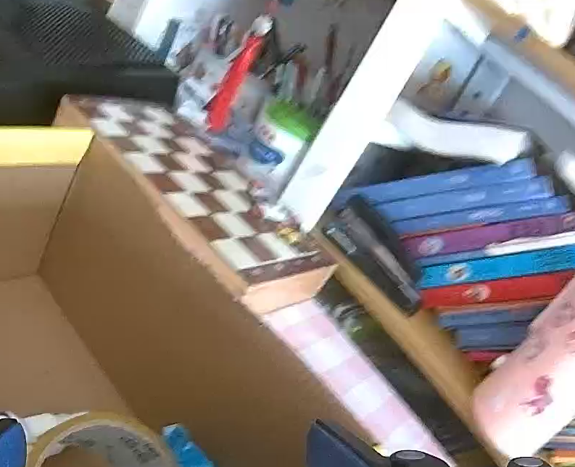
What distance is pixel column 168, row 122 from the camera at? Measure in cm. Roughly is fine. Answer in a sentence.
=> The z-distance from the camera to pixel column 168, row 122 is 57 cm.
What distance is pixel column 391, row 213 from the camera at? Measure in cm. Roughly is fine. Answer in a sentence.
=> The z-distance from the camera to pixel column 391, row 213 is 57 cm.
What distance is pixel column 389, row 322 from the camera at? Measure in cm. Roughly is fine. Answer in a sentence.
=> The z-distance from the camera to pixel column 389, row 322 is 51 cm.
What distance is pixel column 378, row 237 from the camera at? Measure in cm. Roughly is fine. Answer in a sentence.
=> The z-distance from the camera to pixel column 378, row 237 is 55 cm.
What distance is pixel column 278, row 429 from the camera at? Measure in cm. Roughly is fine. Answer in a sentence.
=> The z-distance from the camera to pixel column 278, row 429 is 23 cm.
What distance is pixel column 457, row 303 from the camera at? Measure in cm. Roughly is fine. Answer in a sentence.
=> The z-distance from the camera to pixel column 457, row 303 is 53 cm.
